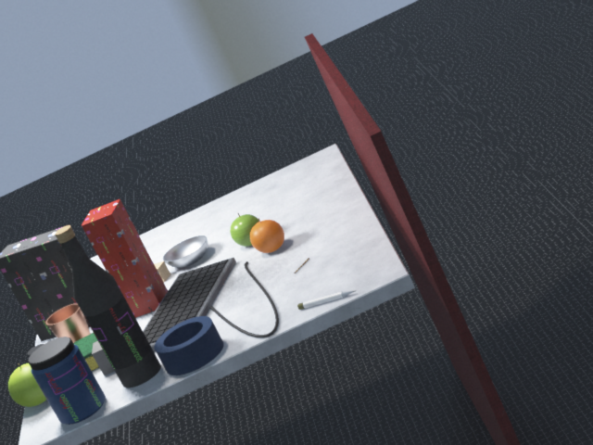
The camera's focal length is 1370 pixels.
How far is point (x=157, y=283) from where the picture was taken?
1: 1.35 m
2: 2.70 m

2

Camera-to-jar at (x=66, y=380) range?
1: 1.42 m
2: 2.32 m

2

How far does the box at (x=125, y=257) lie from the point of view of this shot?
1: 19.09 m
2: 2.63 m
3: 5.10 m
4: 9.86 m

2

